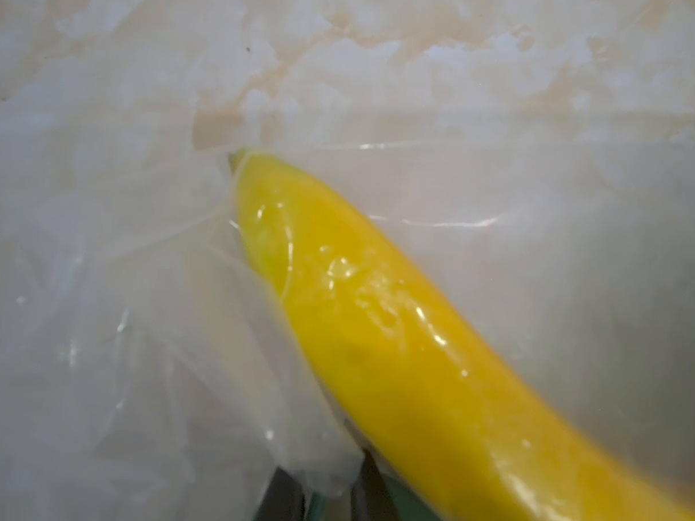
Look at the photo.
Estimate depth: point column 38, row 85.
about 4.1 inches
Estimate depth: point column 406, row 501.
about 3.6 inches
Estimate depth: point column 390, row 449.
about 3.5 inches
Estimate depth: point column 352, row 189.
about 4.5 inches
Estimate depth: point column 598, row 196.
about 5.1 inches
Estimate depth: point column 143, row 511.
about 3.7 inches
